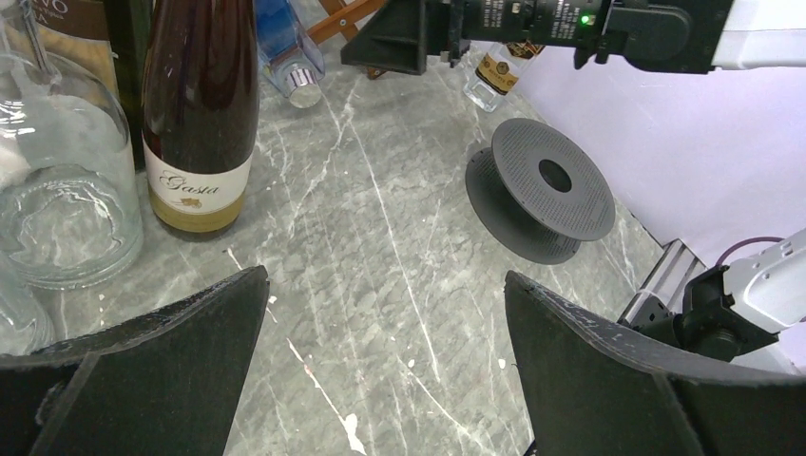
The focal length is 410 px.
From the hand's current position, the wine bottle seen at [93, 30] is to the left.
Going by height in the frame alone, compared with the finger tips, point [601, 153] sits higher.
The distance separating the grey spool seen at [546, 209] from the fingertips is 38.9 cm.
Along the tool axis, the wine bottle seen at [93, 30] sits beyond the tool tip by 17.2 cm.
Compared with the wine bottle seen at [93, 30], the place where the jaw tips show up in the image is lower.
